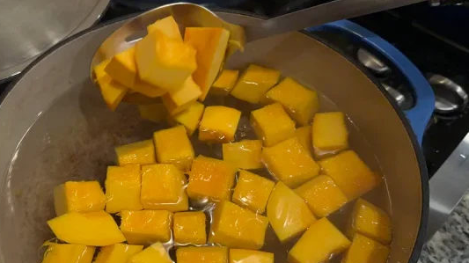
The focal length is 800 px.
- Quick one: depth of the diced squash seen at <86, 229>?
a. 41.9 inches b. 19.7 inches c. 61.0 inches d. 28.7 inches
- b. 19.7 inches
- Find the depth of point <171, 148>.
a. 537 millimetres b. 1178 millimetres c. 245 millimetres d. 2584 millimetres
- a. 537 millimetres
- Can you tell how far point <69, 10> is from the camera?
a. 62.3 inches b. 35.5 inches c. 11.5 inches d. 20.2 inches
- d. 20.2 inches
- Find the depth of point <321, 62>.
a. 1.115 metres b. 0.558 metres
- b. 0.558 metres
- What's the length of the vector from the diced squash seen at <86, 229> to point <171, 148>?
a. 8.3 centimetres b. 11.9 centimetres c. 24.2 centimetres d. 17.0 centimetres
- a. 8.3 centimetres
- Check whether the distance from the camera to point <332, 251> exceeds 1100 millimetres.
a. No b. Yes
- a. No
